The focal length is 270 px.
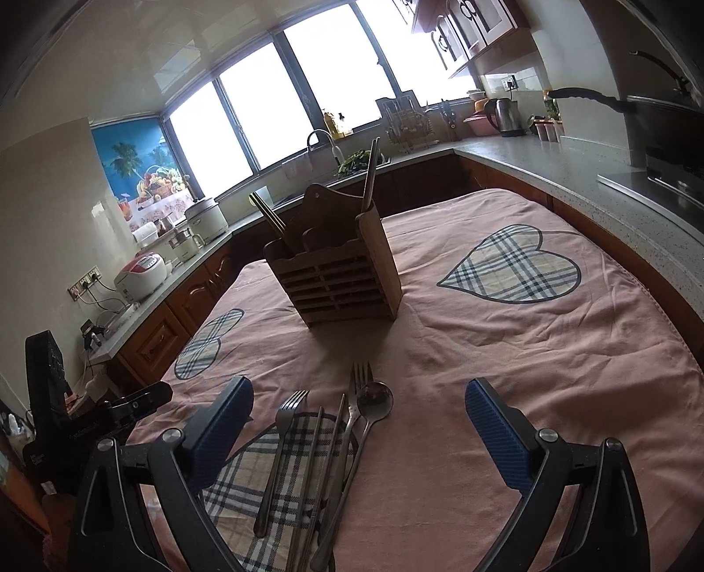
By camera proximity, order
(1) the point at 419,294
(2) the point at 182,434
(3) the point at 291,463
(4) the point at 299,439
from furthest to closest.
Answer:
(1) the point at 419,294, (4) the point at 299,439, (3) the point at 291,463, (2) the point at 182,434

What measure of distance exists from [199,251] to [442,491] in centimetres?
184.2

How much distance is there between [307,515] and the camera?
17.1cm

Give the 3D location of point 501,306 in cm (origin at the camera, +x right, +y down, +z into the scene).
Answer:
(16.6, 0.5, 28.1)

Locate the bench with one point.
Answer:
(594, 352)

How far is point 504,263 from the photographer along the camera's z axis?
1.109 feet

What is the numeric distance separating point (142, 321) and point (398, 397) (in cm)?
116.7

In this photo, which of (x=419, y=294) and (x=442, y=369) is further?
(x=419, y=294)

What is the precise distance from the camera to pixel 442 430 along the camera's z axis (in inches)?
7.74

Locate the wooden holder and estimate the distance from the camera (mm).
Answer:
[343, 273], 327 mm

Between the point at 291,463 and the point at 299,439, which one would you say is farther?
the point at 299,439

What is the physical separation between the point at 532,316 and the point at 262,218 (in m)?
1.574

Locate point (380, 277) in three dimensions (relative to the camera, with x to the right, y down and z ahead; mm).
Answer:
(27, -28, 317)

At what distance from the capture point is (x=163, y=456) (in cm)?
5.5

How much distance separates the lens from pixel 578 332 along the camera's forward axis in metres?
0.198

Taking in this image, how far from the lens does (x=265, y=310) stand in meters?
0.508

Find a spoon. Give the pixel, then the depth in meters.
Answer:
[370, 418], 0.234 meters

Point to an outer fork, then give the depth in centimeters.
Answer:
[282,435], 24.8 centimeters

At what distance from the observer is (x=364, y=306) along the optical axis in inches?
13.75

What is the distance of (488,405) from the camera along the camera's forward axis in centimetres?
8.9

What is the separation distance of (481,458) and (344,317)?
258 mm
